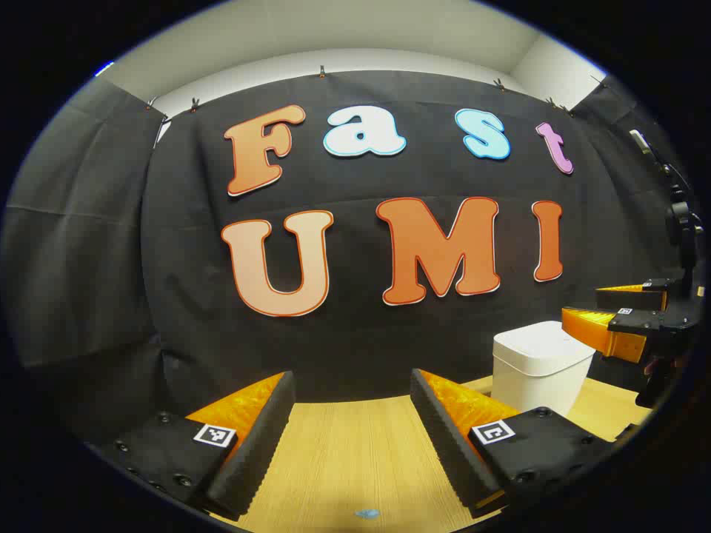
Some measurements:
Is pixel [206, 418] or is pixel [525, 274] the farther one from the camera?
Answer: Pixel [525, 274].
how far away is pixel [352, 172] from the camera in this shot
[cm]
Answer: Roughly 64.1 cm.
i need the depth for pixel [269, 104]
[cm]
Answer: Roughly 65.8 cm.
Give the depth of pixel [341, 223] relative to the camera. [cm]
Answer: Roughly 63.8 cm.
